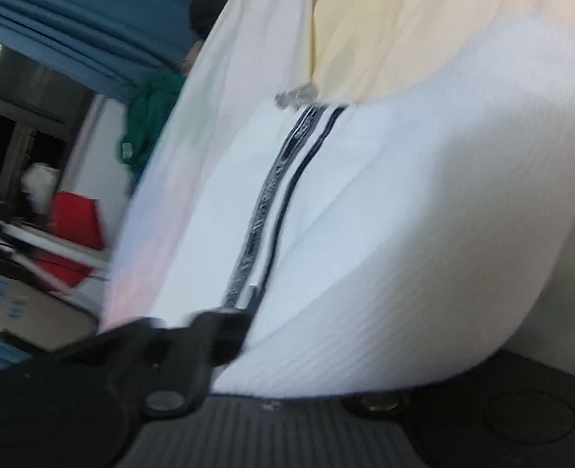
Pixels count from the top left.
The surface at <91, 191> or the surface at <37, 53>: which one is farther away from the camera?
surface at <91, 191>
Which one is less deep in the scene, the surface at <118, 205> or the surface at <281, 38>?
surface at <281, 38>
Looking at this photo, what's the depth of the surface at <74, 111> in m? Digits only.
1.58
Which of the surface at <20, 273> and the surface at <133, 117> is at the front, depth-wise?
surface at <133, 117>
